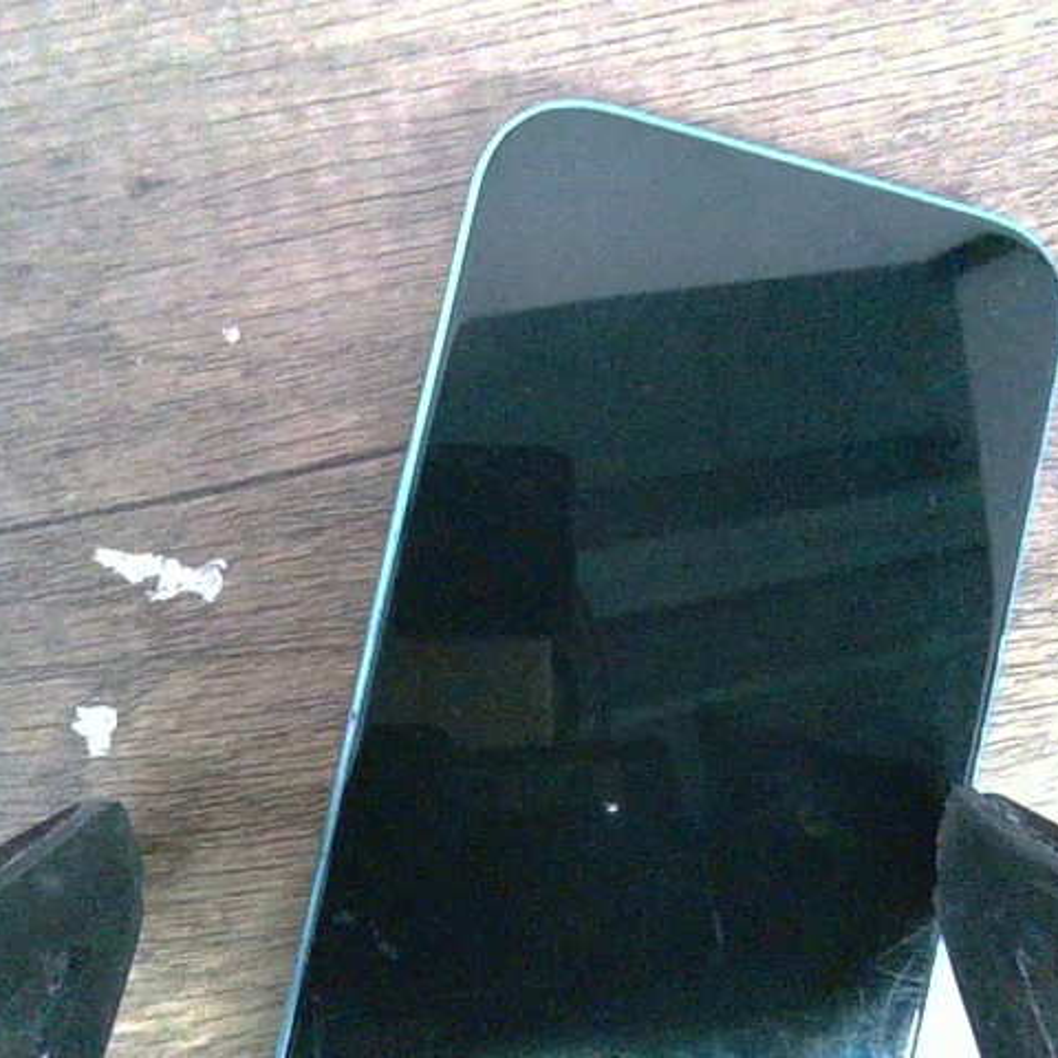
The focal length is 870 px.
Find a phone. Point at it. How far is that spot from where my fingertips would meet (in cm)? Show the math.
Where the fingertips would meet: at (536, 851), depth ~ 9.5 cm
Phone: at (702, 571), depth ~ 9.9 cm
Ahead = object depth - fingertip depth = 9.9 - 9.5 = 0.4 cm
Right of the fingertips ~ 1.9 cm
Down from the fingertips ~ -3.1 cm
Straight-line distance = sqrt(ahead**2 + right**2 + down**2) = sqrt(0.4**2 + 1.9**2 + (-3.1)**2) = 3.7 cm
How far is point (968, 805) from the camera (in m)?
0.088
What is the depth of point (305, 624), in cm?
10.1
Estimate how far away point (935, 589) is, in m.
0.101
